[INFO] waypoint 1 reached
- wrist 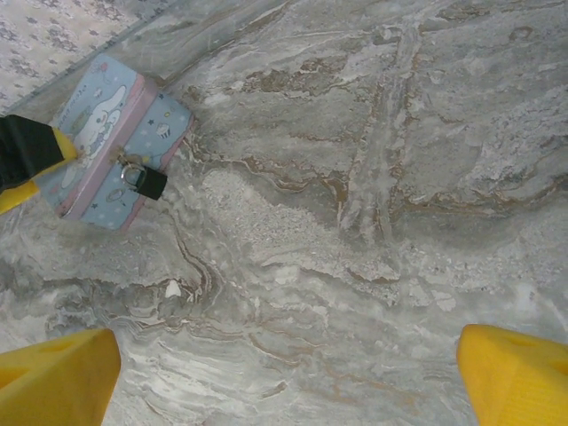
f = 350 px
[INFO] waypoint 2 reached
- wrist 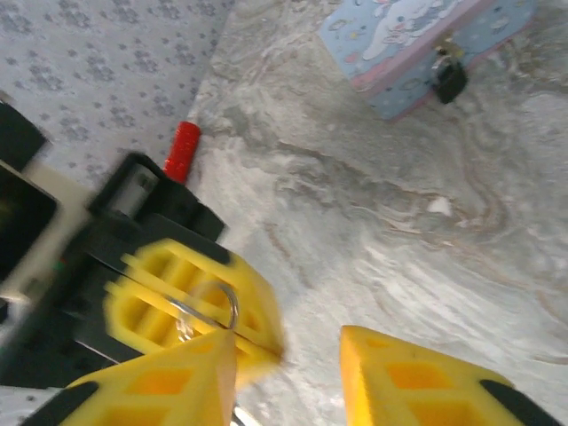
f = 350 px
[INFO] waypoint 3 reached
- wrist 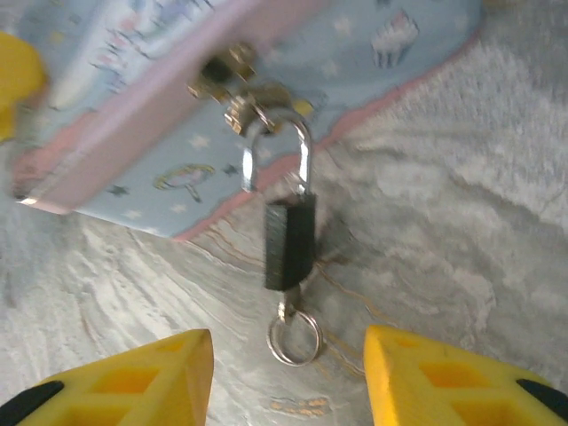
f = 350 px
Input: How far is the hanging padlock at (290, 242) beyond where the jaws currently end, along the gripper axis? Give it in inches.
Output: 1in forward.
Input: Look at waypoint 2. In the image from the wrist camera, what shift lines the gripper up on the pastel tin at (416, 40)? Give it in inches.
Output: Needs 5in right and 3in up to point at the pastel tin at (416, 40).
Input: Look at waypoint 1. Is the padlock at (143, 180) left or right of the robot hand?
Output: For the padlock at (143, 180), it's left.
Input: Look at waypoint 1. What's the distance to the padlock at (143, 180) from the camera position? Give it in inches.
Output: About 15in from the camera.
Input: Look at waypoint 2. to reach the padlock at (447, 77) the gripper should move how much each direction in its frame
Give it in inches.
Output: 6in right, 2in up and 11in forward in the hand's frame.
